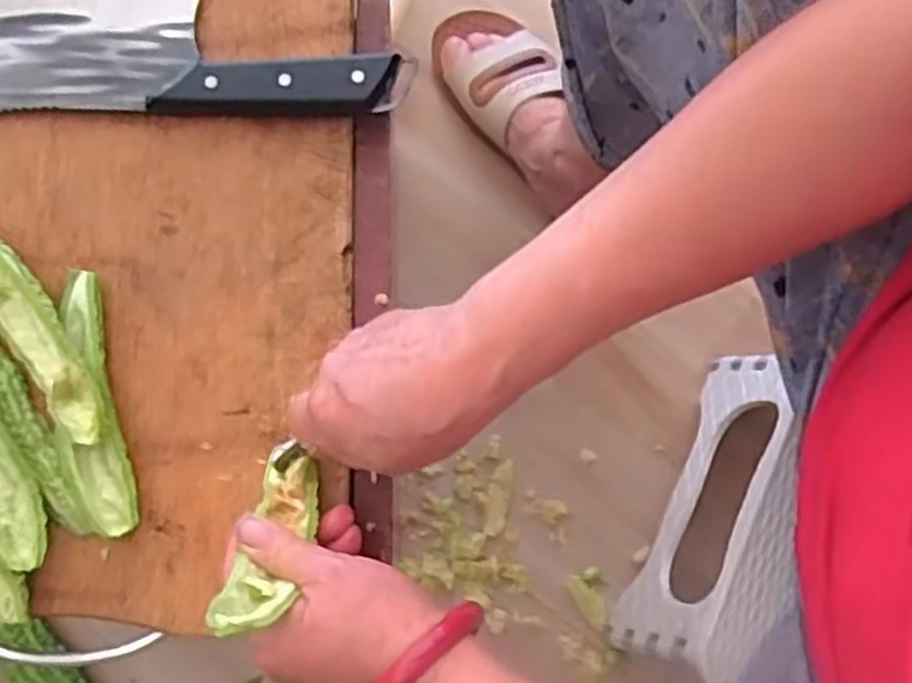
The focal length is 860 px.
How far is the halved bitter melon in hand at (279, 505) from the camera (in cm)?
38.7
